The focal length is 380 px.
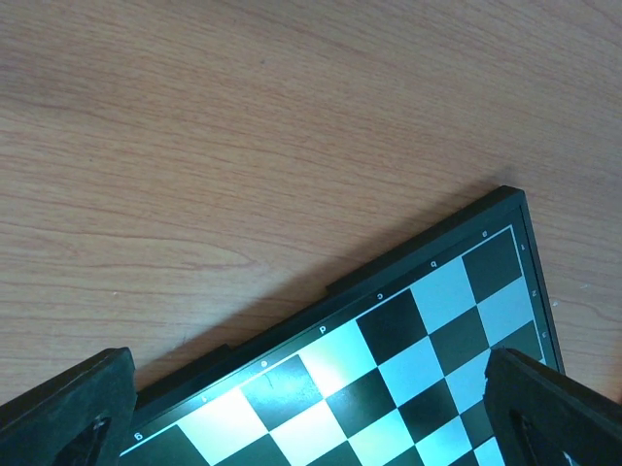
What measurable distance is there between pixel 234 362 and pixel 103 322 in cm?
6.0

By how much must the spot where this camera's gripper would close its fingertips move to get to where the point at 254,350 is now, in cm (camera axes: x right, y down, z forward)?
(-2.5, 1.9, 7.8)

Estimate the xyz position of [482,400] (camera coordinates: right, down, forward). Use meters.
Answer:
(0.103, 0.097, 0.222)

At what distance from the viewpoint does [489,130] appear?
19.6 centimetres

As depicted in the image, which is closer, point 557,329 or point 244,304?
point 244,304

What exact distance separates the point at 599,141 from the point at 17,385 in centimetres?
32.3

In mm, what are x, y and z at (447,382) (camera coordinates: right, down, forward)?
(78, 82, 210)

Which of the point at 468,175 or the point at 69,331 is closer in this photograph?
the point at 69,331

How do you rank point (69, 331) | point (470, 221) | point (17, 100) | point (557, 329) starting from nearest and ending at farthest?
point (17, 100)
point (69, 331)
point (470, 221)
point (557, 329)

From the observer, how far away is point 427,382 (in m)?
0.206

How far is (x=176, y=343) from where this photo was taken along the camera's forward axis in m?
0.178

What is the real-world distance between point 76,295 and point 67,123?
0.071 metres

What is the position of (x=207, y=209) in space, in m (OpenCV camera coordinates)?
(-0.044, -0.011, 0.167)

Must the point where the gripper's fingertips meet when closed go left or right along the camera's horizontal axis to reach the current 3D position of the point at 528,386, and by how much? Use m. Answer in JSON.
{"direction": "right", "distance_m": 0.045}

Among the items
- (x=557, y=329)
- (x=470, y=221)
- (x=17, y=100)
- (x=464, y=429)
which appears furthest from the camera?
(x=557, y=329)

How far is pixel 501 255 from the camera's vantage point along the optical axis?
19.8cm

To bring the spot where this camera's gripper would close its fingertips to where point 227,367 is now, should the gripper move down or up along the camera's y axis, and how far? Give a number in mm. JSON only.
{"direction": "down", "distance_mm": 26}

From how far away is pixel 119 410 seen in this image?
0.285 ft

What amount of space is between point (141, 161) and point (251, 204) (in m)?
0.049

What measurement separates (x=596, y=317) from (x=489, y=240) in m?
0.134

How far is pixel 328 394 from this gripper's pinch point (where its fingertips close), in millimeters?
105

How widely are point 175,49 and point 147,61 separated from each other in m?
0.012

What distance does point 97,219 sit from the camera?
156 millimetres

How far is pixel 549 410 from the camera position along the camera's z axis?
0.071 metres

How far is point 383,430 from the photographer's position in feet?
0.673

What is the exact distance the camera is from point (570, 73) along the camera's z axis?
0.657ft
